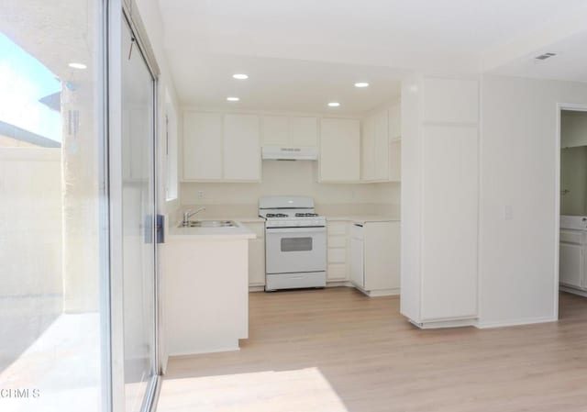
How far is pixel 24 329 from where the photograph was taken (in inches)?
29.0

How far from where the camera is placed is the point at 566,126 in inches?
192

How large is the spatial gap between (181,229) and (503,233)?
2.72 metres

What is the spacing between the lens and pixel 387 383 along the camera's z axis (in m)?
2.36

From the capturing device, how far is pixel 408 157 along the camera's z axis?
3389 millimetres

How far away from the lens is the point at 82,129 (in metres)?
1.14

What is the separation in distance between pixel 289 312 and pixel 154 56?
2.57 m

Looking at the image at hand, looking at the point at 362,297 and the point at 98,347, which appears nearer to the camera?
the point at 98,347

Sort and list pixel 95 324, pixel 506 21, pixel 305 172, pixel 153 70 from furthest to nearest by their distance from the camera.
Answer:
pixel 305 172 > pixel 506 21 > pixel 153 70 > pixel 95 324

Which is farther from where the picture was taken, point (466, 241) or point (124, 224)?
point (466, 241)

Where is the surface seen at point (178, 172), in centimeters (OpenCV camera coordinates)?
(-126, -36, 430)

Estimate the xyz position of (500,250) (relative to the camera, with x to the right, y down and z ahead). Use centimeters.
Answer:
(178, 38, 338)

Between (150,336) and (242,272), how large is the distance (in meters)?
0.77

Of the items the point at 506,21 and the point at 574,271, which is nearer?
the point at 506,21

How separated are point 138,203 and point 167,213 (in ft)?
3.22

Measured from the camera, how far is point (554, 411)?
2043 millimetres

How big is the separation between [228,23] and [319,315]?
8.51 ft

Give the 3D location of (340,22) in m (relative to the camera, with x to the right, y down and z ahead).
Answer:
(0.32, -1.25, 2.68)

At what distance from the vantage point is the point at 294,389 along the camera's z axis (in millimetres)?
2299

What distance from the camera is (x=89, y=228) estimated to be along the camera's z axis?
1.18 metres

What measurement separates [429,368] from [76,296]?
2.25m

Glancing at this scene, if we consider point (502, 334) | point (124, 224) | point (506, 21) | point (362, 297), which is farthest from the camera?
point (362, 297)

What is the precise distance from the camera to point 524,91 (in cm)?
340
